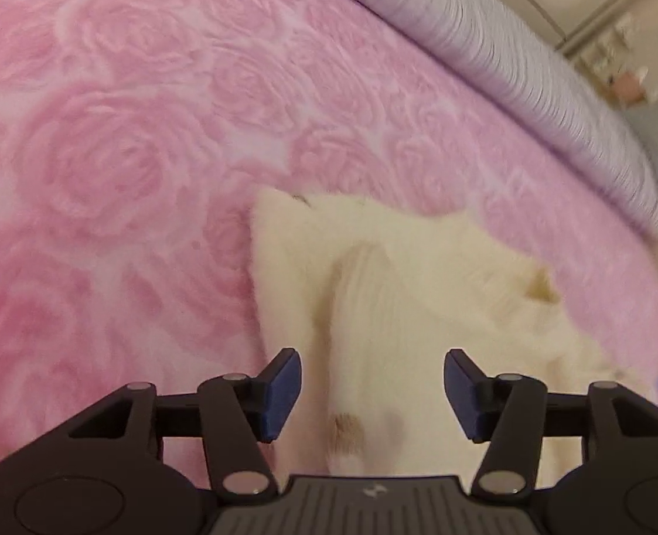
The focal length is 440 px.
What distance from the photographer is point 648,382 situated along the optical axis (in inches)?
21.68

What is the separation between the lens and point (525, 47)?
2.548ft

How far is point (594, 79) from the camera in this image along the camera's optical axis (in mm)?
1665

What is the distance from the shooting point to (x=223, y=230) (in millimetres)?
238

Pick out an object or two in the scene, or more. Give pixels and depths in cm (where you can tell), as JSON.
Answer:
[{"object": "pink rose-patterned bedspread", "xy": [89, 112], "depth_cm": 22.0}, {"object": "cream knitted garment", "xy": [412, 283]}, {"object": "grey striped cover", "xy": [472, 30], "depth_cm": 67.2}]

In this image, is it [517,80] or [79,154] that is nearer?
[79,154]

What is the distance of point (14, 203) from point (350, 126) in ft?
1.006

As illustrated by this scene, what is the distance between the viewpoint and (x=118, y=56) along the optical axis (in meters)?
0.257

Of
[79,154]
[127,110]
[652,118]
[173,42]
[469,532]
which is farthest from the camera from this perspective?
[652,118]

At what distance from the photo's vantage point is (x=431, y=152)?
0.475m

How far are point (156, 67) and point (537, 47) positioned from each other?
91.7 cm

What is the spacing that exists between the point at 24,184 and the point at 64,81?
0.295ft

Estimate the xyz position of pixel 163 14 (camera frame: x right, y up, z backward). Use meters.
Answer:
(-0.151, 0.216, -0.312)

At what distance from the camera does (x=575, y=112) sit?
0.827 meters

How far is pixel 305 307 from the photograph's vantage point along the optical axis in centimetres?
22.4

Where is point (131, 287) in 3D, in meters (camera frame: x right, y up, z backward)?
(-0.091, -0.010, -0.185)

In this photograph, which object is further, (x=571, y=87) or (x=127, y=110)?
(x=571, y=87)

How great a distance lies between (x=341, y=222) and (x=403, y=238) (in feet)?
0.182
